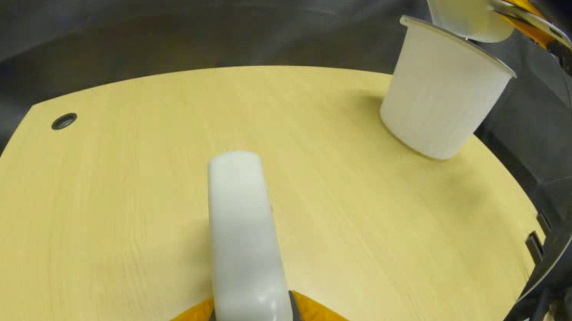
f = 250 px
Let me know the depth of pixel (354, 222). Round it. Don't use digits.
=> Twenty-nine centimetres.
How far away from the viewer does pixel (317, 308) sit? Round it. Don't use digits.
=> Eleven centimetres.
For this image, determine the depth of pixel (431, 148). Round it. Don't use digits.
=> Forty-two centimetres.
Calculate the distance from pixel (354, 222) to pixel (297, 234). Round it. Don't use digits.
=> Eight centimetres.
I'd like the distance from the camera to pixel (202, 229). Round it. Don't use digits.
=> Twenty-four centimetres.
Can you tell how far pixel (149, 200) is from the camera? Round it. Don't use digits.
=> Twenty-five centimetres.
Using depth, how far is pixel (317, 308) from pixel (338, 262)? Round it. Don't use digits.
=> Fifteen centimetres.
